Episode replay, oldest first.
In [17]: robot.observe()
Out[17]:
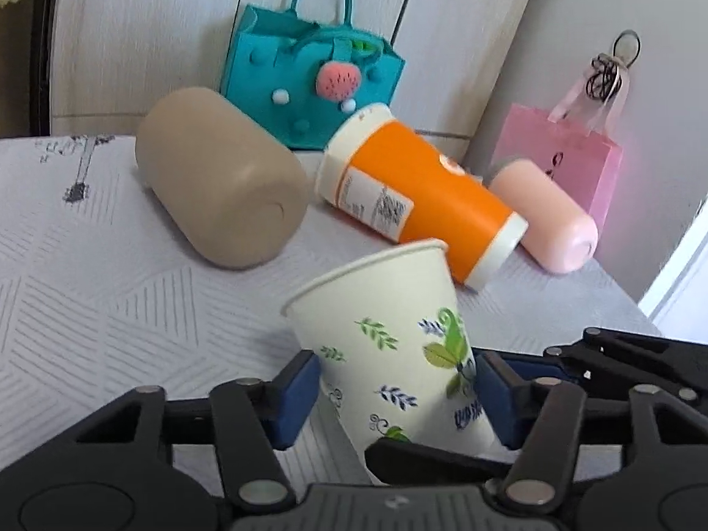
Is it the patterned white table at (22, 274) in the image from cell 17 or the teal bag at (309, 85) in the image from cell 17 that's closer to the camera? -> patterned white table
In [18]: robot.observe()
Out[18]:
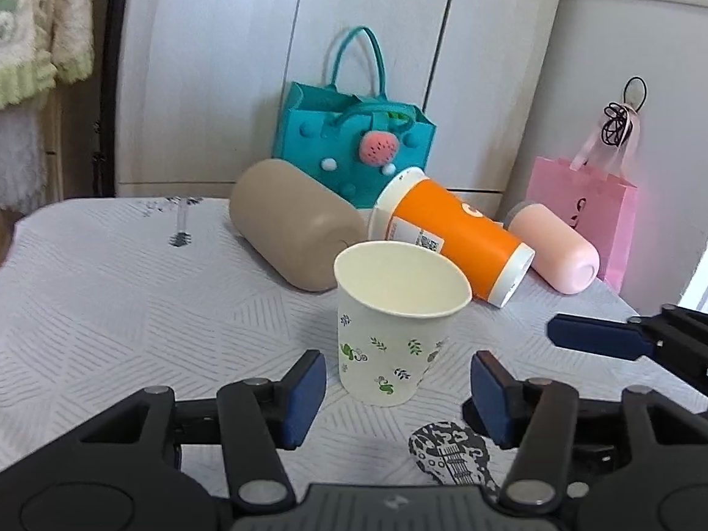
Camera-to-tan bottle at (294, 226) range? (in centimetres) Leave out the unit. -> 31.9
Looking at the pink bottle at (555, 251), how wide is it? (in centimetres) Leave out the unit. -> 6.1
